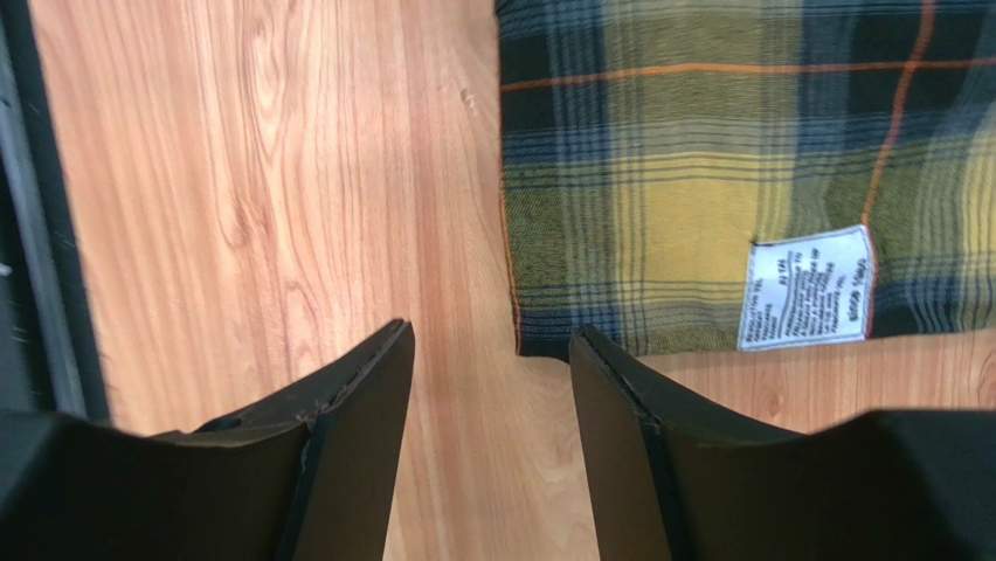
Tell me how far into the scene the white care label at (x=807, y=289) sits, measured from the camera. I need it in centimetres. Leave out the unit.
17.4
Before the grasp: does the white care label at (x=807, y=289) fit within a 2 centimeters grip aperture? Write 1 for yes and 0 for no.
0
